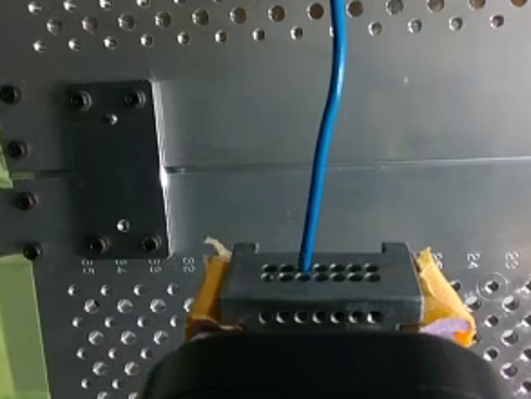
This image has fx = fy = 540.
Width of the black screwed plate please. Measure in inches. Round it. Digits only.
2

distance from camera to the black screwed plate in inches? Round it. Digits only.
12

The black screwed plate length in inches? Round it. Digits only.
4

